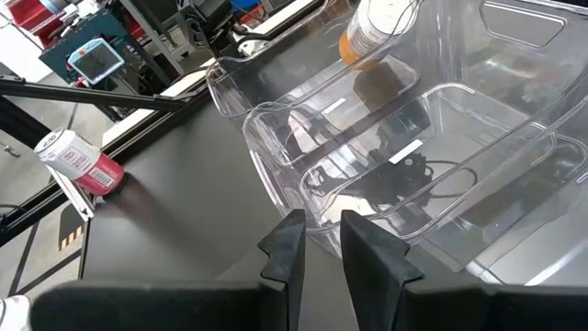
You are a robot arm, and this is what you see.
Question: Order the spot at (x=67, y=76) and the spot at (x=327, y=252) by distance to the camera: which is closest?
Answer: spot at (x=327, y=252)

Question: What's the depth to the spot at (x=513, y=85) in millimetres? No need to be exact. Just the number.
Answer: 286

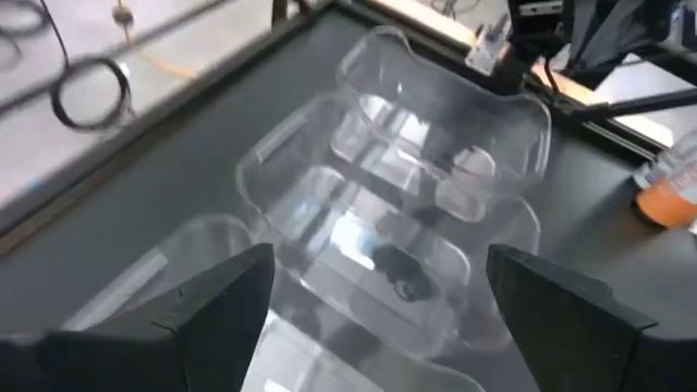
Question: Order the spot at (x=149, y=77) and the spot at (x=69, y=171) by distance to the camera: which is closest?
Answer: spot at (x=69, y=171)

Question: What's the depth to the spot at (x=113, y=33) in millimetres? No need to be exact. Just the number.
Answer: 1546

